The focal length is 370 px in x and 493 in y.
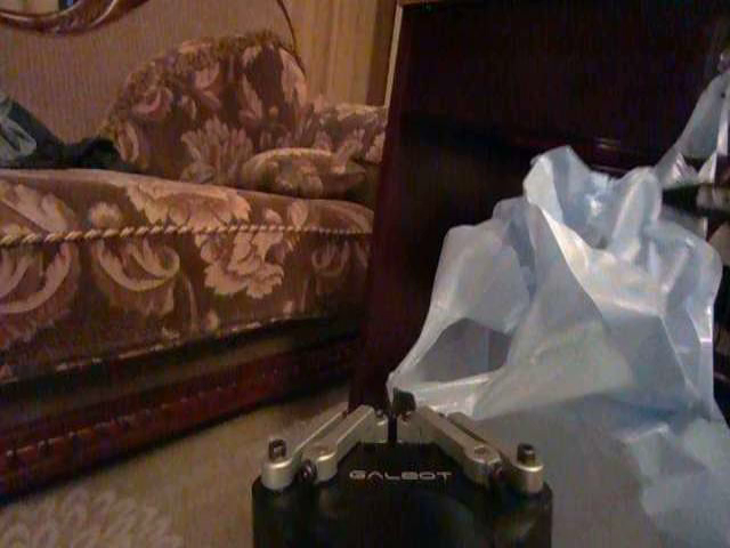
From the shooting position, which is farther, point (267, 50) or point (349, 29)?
point (349, 29)

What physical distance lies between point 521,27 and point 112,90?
4.558ft

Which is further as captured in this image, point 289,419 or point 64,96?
point 64,96

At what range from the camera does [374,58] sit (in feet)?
10.765

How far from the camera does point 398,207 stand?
0.641 metres

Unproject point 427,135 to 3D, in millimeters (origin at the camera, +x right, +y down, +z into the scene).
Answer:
(95, -175, 605)

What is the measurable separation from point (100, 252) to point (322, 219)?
1.624 feet

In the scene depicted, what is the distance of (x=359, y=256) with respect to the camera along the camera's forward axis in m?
1.055

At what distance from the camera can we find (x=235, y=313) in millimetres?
779

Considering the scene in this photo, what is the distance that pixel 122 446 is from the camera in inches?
30.07

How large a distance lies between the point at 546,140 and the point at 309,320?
0.727 meters

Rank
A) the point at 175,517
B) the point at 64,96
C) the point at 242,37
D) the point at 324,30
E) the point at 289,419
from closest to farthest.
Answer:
the point at 175,517 < the point at 289,419 < the point at 64,96 < the point at 242,37 < the point at 324,30

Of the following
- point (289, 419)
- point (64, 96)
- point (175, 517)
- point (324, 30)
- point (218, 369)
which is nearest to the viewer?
point (175, 517)

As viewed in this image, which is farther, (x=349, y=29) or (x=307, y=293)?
(x=349, y=29)

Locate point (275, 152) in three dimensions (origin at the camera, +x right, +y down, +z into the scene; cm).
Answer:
(-30.2, -30.5, 119.7)

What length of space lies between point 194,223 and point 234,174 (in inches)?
27.07

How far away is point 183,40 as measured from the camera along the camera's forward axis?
58.31 inches

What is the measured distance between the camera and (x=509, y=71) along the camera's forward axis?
0.492 m

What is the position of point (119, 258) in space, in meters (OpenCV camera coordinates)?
(-0.421, -0.025, 0.622)

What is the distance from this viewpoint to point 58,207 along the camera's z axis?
58.2cm

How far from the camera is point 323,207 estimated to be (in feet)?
3.329

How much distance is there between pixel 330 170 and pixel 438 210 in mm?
636

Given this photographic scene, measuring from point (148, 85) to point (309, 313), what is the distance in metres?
0.802
